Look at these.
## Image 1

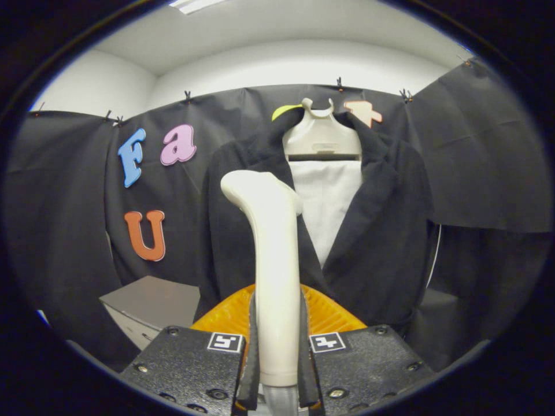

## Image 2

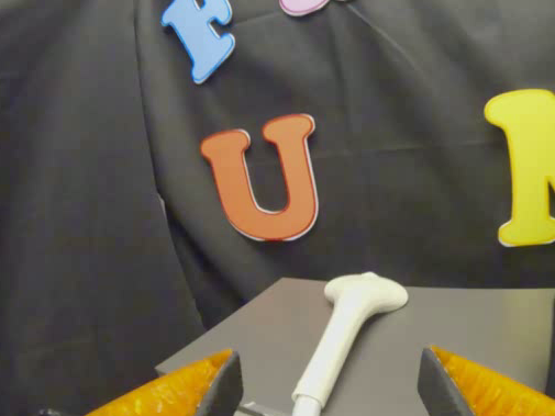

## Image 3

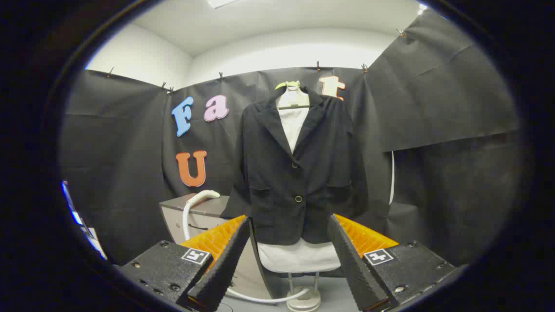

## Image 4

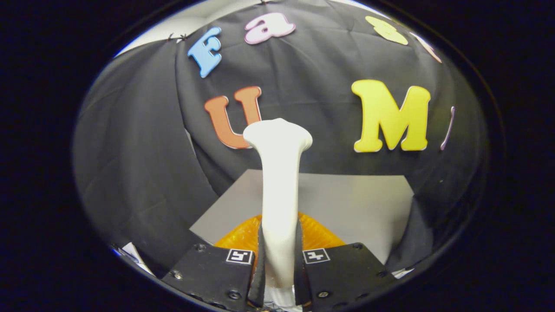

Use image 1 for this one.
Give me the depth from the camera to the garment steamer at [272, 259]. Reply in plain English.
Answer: 0.111 m or so.
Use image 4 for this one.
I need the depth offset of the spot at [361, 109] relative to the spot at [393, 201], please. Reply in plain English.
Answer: Close to 0.163 m.
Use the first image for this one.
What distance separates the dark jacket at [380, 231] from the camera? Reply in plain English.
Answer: Maybe 0.247 m.
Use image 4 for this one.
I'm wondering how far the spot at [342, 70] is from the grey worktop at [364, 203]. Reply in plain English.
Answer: 0.479 m
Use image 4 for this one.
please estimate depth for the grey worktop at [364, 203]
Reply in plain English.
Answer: That's 0.260 m.
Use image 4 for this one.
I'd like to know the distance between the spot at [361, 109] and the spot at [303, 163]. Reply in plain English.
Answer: approx 0.345 m
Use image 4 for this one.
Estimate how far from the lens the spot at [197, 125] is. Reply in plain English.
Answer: About 0.575 m.
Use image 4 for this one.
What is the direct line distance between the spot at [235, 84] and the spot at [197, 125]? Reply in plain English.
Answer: Roughly 0.292 m in a straight line.
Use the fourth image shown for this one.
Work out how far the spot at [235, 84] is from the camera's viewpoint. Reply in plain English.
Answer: About 0.467 m.
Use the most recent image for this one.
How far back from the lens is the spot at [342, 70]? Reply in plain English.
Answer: I'd say 0.353 m.
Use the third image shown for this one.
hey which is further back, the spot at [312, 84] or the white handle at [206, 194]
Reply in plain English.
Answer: The spot at [312, 84] is more distant.
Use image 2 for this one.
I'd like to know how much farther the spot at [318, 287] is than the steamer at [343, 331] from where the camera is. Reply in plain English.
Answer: My estimate is 0.203 m.
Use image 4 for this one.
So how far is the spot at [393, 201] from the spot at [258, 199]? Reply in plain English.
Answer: roughly 0.342 m
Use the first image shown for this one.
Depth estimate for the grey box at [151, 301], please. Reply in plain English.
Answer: Around 0.431 m.
